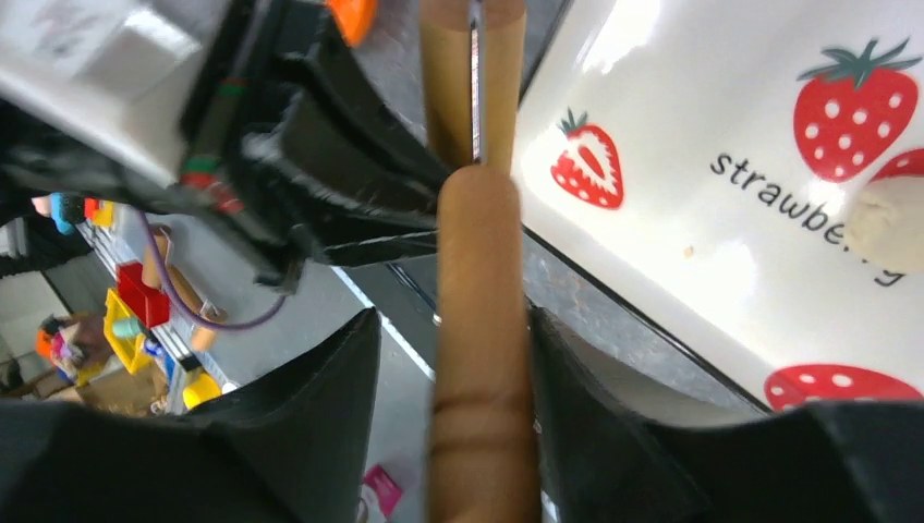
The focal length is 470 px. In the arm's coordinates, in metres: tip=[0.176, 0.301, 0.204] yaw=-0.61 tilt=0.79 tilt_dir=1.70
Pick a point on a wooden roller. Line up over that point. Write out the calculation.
Wooden roller: pixel (486, 490)
Where the gripper would land: (629, 206)
Offset right in the image ≈ 0.036 m (as if seen from straight overhead; perspective puts the point's pixel left of the landing spot)
Offset up in the image ≈ -0.017 m
Image right, in the arm's axes = (cos(yaw), sin(yaw)) = (cos(-0.61), sin(-0.61)) = (0.820, -0.573)
Image up, in the arm's axes = (-sin(yaw), cos(yaw)) = (0.573, 0.820)
Move = offset right × image right + offset up × image up = 0.036 × (0.820, -0.573) + (-0.017) × (0.573, 0.820) = (0.020, -0.035) m
Goal = tip + move = (0.176, 0.301) + (0.020, -0.035) = (0.196, 0.266) m
Length of the move = √(0.020² + (-0.035)²) = 0.040 m
Already lined up (within 0.02 m)? 0.040 ≥ 0.02, so no
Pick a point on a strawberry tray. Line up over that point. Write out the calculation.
Strawberry tray: pixel (720, 114)
Where the gripper would land: (629, 206)
Offset right in the image ≈ 0.045 m
Offset up in the image ≈ 0.057 m
Image right, in the arm's axes = (cos(yaw), sin(yaw)) = (cos(-0.61), sin(-0.61)) = (0.820, -0.573)
Image up, in the arm's axes = (-sin(yaw), cos(yaw)) = (0.573, 0.820)
Move = offset right × image right + offset up × image up = 0.045 × (0.820, -0.573) + 0.057 × (0.573, 0.820) = (0.070, 0.021) m
Goal = tip + move = (0.176, 0.301) + (0.070, 0.021) = (0.246, 0.322) m
Length of the move = √(0.070² + 0.021²) = 0.073 m
Already lined up (within 0.02 m)? 0.073 ≥ 0.02, so no
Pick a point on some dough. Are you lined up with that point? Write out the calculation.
Dough: pixel (884, 229)
Where the gripper would land: (629, 206)
Offset right in the image ≈ 0.123 m
Offset up in the image ≈ 0.008 m (as if seen from straight overhead; perspective puts the point's pixel below the landing spot)
Image right, in the arm's axes = (cos(yaw), sin(yaw)) = (cos(-0.61), sin(-0.61)) = (0.820, -0.573)
Image up, in the arm's axes = (-sin(yaw), cos(yaw)) = (0.573, 0.820)
Move = offset right × image right + offset up × image up = 0.123 × (0.820, -0.573) + 0.008 × (0.573, 0.820) = (0.105, -0.064) m
Goal = tip + move = (0.176, 0.301) + (0.105, -0.064) = (0.281, 0.237) m
Length of the move = √(0.105² + (-0.064)²) = 0.123 m
Lined up (within 0.02 m)? 0.123 ≥ 0.02, so no
